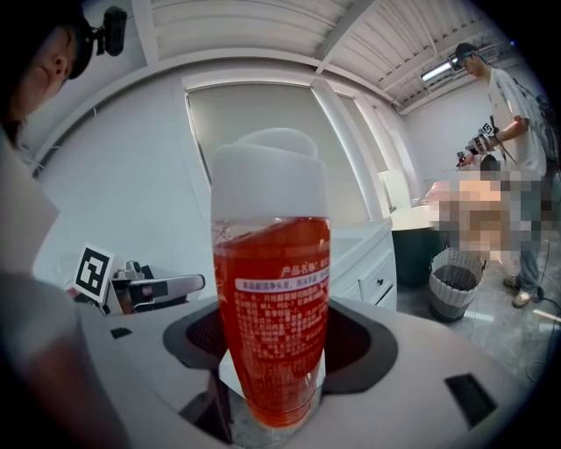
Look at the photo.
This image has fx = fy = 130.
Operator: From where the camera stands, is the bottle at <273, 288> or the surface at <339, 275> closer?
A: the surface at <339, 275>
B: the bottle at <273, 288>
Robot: B
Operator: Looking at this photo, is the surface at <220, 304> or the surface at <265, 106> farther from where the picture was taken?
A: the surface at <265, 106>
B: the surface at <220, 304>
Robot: A
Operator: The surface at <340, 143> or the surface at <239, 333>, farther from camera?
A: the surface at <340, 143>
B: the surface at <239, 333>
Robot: A
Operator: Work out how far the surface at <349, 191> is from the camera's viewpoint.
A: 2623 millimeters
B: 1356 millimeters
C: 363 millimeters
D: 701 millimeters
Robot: B
